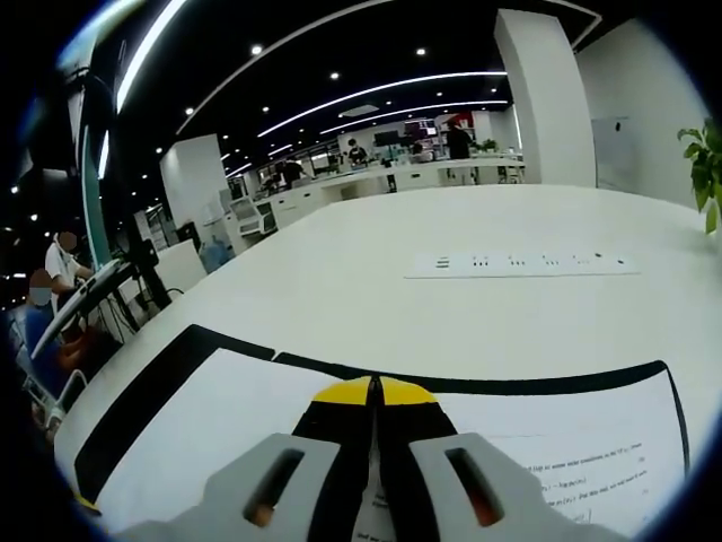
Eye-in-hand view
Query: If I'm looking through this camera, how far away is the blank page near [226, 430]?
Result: 10.5 cm
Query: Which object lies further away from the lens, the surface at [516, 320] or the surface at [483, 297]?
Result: the surface at [483, 297]
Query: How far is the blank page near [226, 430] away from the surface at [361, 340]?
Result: 11.8 cm
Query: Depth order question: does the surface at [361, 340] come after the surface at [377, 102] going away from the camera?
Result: no
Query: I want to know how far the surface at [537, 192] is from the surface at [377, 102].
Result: 603.0 cm
